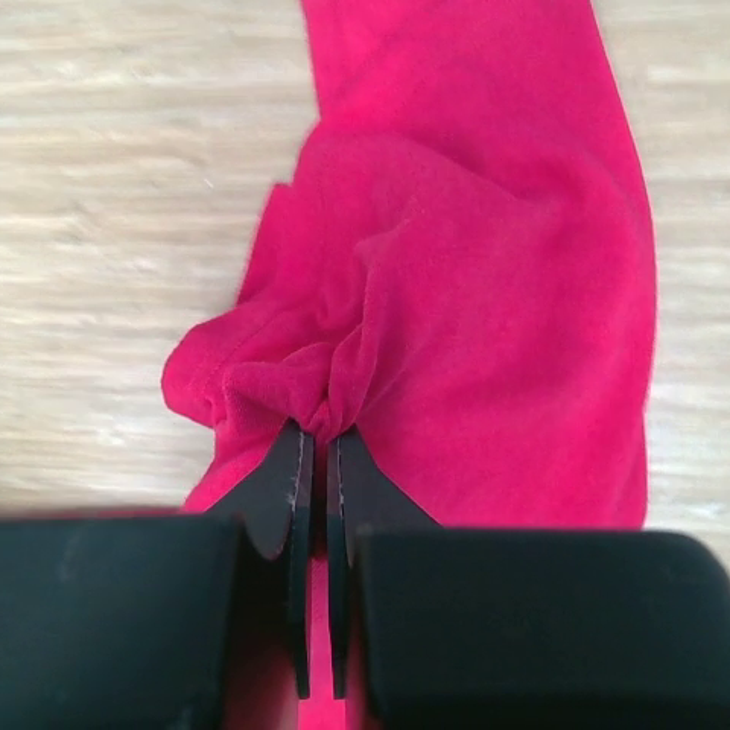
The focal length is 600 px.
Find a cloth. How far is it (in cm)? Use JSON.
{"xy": [447, 295], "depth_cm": 18.9}
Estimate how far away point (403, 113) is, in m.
0.213
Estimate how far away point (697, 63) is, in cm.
20.6
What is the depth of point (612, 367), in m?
0.203
